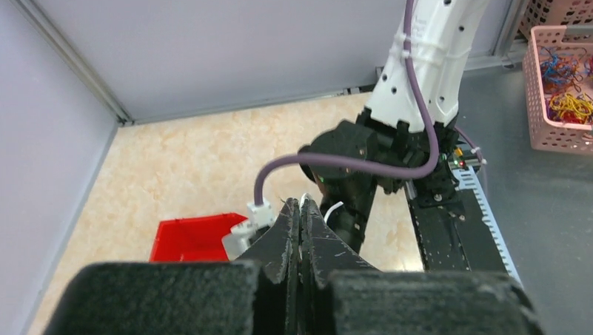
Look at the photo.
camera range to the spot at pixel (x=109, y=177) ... 769 mm
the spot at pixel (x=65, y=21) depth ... 711 mm
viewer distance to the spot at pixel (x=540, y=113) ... 566 mm
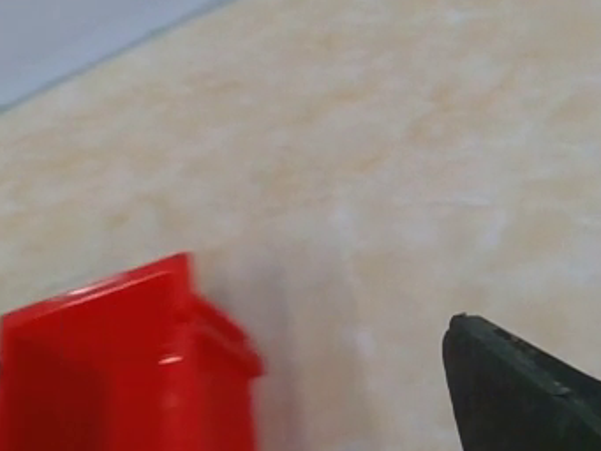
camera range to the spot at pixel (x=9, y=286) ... 516 mm
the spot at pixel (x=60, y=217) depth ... 526 mm
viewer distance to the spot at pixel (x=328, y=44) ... 495 mm
